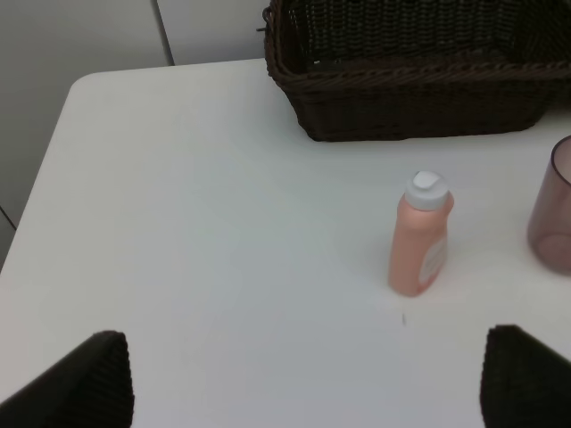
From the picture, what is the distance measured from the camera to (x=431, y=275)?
1.406 ft

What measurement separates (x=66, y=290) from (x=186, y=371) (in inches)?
5.33

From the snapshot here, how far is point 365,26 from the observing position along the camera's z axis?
61.8 cm

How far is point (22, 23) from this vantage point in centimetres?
64.0

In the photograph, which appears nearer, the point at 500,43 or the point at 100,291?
the point at 100,291

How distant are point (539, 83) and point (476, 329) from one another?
0.220 metres

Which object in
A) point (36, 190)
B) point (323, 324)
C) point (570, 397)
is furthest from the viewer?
point (36, 190)

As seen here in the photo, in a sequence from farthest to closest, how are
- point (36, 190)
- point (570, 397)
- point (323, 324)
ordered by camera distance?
point (36, 190) → point (323, 324) → point (570, 397)

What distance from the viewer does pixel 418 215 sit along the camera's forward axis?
365 millimetres

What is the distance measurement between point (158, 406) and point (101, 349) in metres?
0.319

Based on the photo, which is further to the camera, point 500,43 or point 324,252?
point 500,43

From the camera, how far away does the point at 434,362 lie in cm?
40.1

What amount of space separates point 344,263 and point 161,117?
28.0 cm

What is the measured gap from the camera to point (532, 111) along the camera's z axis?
1.680 feet

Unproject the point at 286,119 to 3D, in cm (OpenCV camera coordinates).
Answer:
(0.2, -9.8, 58.7)

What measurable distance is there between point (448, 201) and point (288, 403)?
7.09 inches

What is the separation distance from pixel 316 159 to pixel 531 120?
20.9 cm

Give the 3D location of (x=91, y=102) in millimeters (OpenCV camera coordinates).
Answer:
(-223, -126, 631)

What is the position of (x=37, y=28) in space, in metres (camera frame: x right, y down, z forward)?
(-0.291, -0.214, 0.646)

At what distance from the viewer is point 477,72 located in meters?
0.459

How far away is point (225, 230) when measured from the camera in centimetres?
49.5

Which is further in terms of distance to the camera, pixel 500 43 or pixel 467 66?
pixel 500 43

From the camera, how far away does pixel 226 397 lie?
1.295 ft
